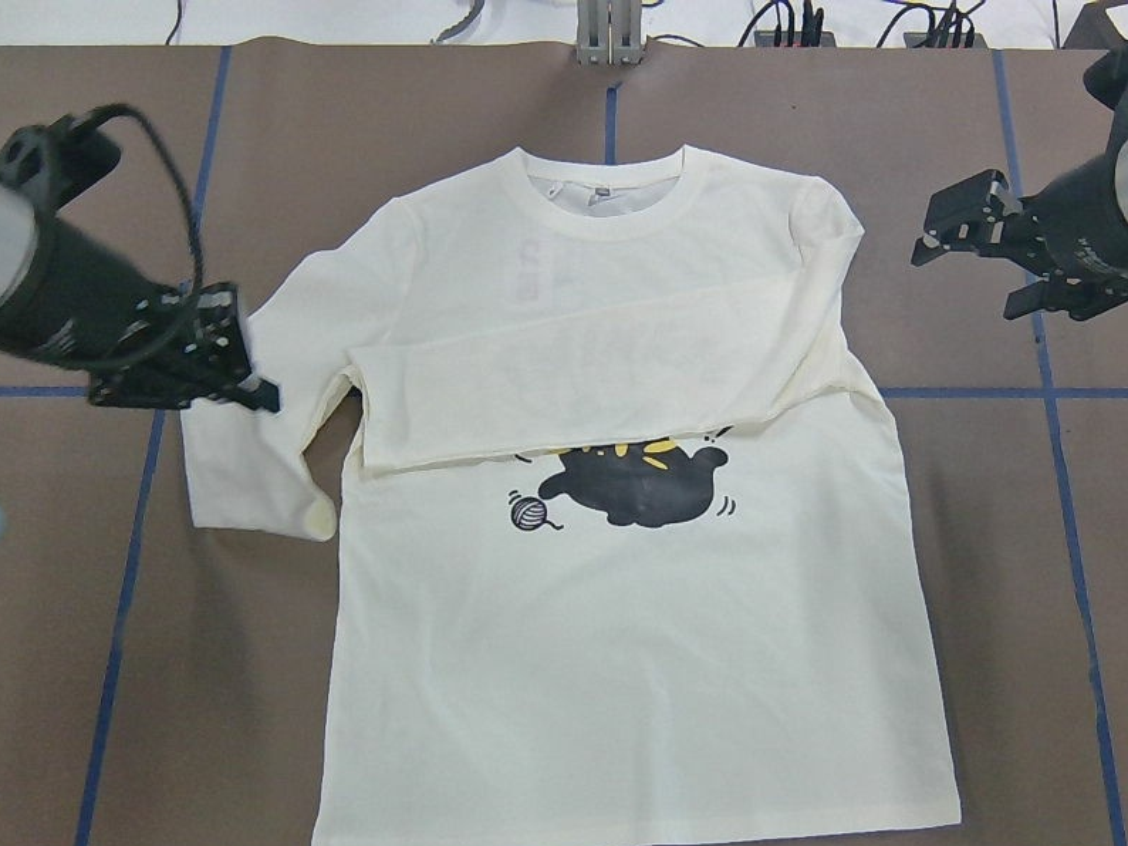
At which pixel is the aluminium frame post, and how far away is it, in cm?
(608, 31), 99.2 cm
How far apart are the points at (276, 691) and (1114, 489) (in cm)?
72.8
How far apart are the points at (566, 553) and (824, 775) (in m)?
0.28
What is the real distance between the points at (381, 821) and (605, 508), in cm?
30.9
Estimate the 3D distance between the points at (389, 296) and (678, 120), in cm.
35.2
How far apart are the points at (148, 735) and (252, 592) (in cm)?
13.5
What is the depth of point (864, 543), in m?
0.85
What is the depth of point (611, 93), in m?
1.02
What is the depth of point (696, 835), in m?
0.76
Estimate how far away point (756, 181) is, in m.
0.97
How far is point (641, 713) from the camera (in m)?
0.79
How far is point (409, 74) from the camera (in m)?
1.03
